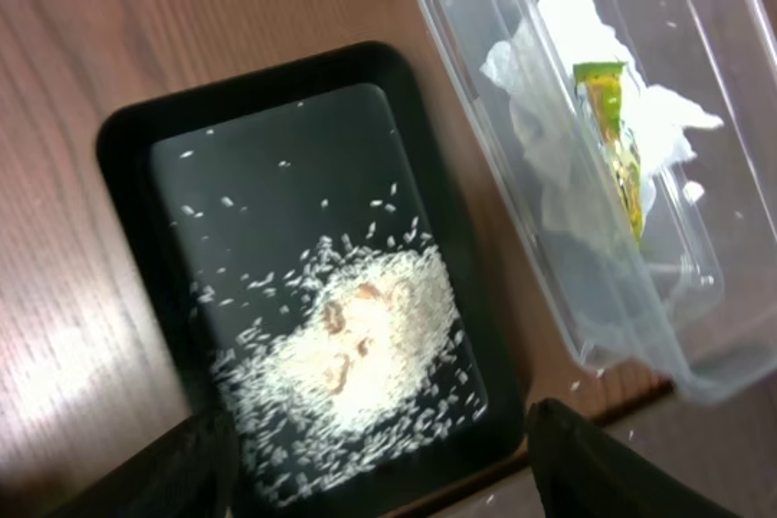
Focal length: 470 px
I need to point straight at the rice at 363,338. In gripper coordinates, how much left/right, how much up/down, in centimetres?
Move 1.0 centimetres left and 10.7 centimetres down.
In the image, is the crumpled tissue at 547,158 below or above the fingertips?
The crumpled tissue at 547,158 appears above the fingertips in the image.
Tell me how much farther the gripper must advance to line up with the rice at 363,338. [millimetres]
About 179 millimetres.
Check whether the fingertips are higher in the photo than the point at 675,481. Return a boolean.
True.
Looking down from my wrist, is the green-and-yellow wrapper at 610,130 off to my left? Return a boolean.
false
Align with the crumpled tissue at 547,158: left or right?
My answer: right.
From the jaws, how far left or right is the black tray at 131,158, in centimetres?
For the black tray at 131,158: 15.0 centimetres left.
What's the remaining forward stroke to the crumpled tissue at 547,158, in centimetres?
21.1 centimetres in the pointing direction.
